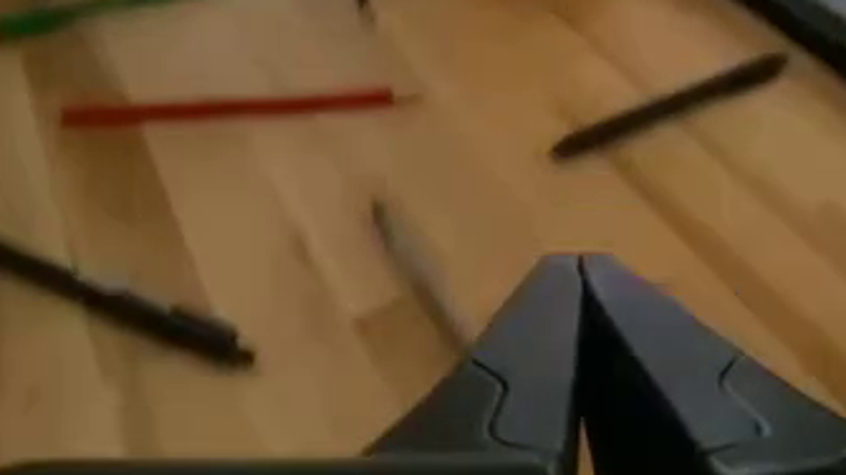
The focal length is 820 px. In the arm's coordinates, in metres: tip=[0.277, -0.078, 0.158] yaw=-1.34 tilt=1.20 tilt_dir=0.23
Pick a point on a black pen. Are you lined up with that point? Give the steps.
Black pen: at (203, 334)
Spot straight below the gripper: below the picture
Gap right in the picture ≈ -0.124 m
Gap up in the picture ≈ 0.106 m
Picture right, in the arm's axes = (cos(yaw), sin(yaw)) = (cos(-1.34), sin(-1.34)) = (0.229, -0.973)
Picture up, in the arm's axes = (-sin(yaw), cos(yaw)) = (0.973, 0.229)
Move = gap right × picture right + gap up × picture up = -0.124 × (0.229, -0.973) + 0.106 × (0.973, 0.229) = (0.075, 0.145) m
New position = tip + move = (0.277, -0.078) + (0.075, 0.145) = (0.352, 0.067) m
Length of the move = √(0.075² + 0.145²) = 0.163 m
Lined up (within 0.02 m)? 0.163 ≥ 0.02, so no
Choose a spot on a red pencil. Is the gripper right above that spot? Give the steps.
Red pencil: at (79, 117)
Spot straight below the gripper: below the picture
Gap right in the picture ≈ -0.217 m
Gap up in the picture ≈ 0.229 m
Picture right, in the arm's axes = (cos(yaw), sin(yaw)) = (cos(-1.34), sin(-1.34)) = (0.229, -0.973)
Picture up, in the arm's axes = (-sin(yaw), cos(yaw)) = (0.973, 0.229)
Move = gap right × picture right + gap up × picture up = -0.217 × (0.229, -0.973) + 0.229 × (0.973, 0.229) = (0.173, 0.264) m
New position = tip + move = (0.277, -0.078) + (0.173, 0.264) = (0.450, 0.186) m
Length of the move = √(0.173² + 0.264²) = 0.316 m
Lined up (within 0.02 m)? 0.316 ≥ 0.02, so no
